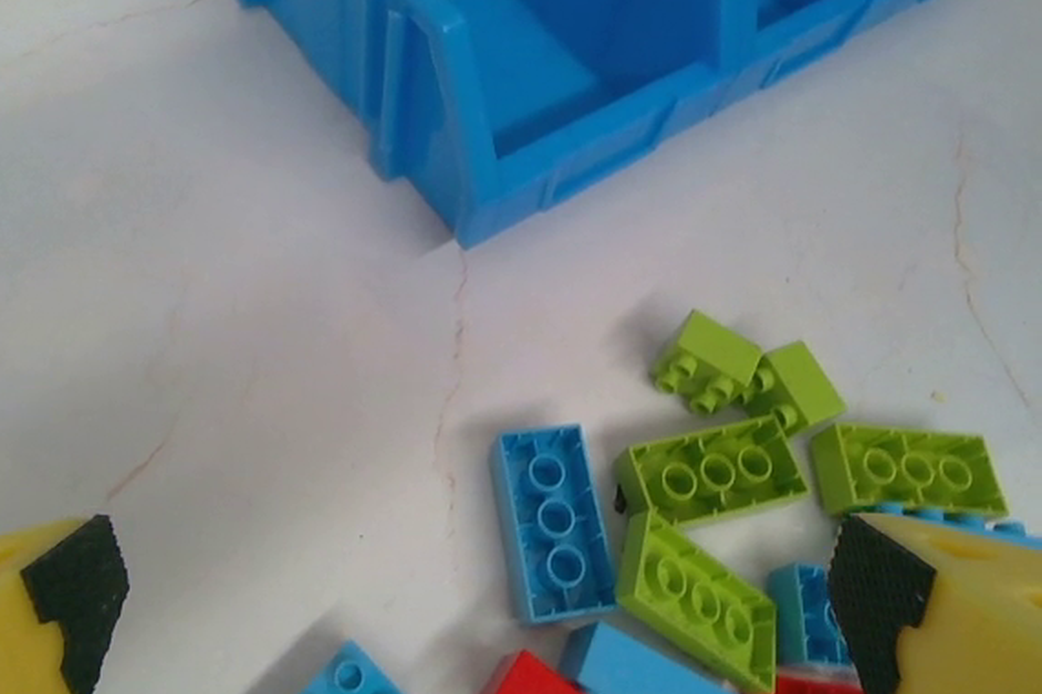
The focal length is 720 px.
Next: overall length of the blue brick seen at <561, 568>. about 6.3 cm
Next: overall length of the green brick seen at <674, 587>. about 6.4 cm
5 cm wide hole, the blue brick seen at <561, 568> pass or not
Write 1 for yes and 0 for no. 1
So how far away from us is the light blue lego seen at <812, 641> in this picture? about 23.9 cm
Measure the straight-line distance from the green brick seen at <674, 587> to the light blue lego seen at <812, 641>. about 5.2 cm
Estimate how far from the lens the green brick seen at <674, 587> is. about 23.7 cm
